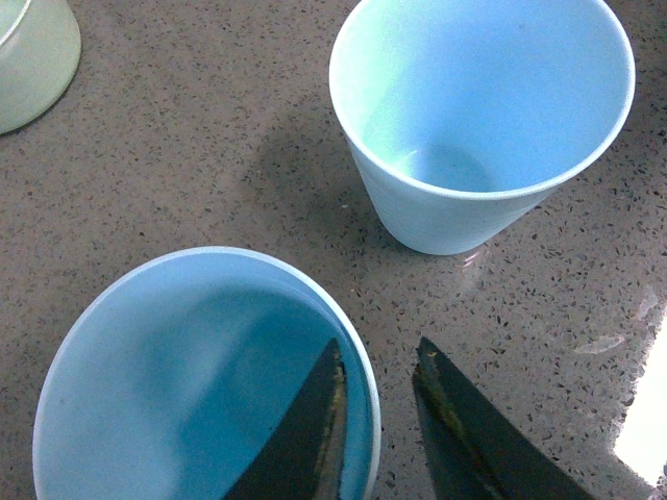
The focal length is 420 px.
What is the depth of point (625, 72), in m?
0.10
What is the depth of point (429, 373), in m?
0.08
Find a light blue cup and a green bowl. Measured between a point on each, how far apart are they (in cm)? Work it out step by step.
Light blue cup: pixel (189, 384), depth ≈ 14.2 cm
Green bowl: pixel (26, 57), depth ≈ 19.4 cm
Difference across the image ≈ 16.7 cm
Depth difference = 19.4 - 14.2 = 5.2 cm
Distance = sqrt(difference across the image^2 + depth difference^2) = sqrt(16.7^2 + 5.2^2) = 17.5 cm
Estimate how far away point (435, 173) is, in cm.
18.7
